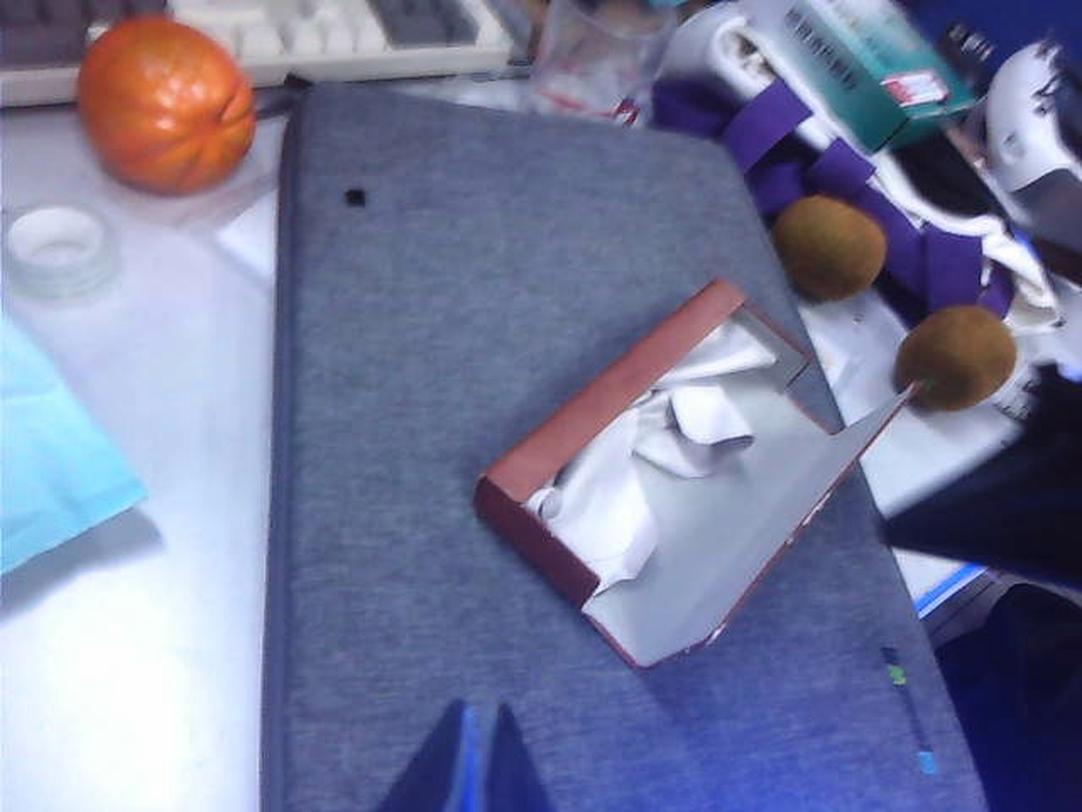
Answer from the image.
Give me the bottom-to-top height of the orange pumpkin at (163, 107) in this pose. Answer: 7 centimetres
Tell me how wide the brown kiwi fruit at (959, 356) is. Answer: 6 centimetres
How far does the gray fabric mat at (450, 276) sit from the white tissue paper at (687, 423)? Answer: 14 centimetres
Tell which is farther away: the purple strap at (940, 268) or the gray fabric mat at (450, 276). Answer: the purple strap
